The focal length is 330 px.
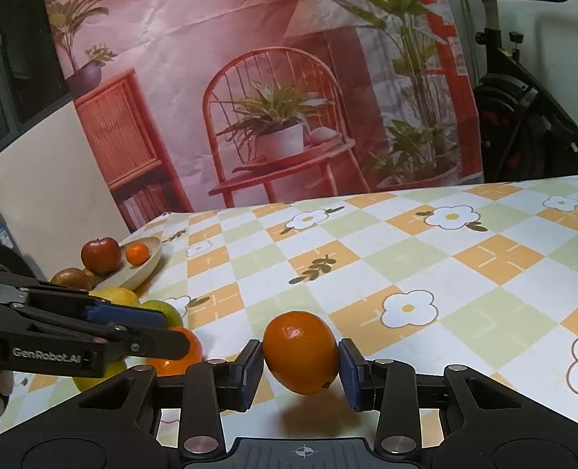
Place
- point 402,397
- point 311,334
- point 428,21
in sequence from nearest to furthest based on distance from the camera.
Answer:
point 402,397 → point 311,334 → point 428,21

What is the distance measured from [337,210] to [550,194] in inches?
10.29

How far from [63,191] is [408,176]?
4.297 ft

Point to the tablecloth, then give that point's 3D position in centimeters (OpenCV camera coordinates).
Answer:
[473, 277], at (13.3, 2.9, 21.4)

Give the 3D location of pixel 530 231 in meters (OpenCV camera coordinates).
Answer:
(0.208, -0.008, 0.236)

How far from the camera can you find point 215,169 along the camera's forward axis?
3.115 feet

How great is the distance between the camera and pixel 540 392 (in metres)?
0.115

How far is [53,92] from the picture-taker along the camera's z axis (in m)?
1.109

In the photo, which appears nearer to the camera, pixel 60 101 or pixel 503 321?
pixel 503 321

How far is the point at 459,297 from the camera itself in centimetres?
20.2

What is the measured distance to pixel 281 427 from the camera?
0.157 m

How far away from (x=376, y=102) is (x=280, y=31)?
0.369 m

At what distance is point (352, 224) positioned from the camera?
1.197ft

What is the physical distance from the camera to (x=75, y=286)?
378 millimetres

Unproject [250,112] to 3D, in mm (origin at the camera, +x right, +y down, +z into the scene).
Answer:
(-112, -349, 913)

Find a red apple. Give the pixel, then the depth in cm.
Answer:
[100,255], 45.7 cm

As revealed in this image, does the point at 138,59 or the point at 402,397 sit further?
the point at 138,59

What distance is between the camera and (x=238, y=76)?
0.869m

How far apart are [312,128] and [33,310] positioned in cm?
92.2
